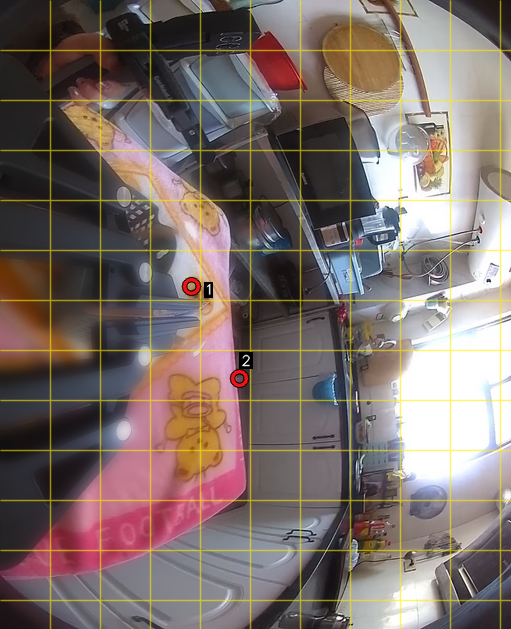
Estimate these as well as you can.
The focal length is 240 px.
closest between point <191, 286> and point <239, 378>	Point <191, 286>
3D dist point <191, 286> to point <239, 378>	1.2 m
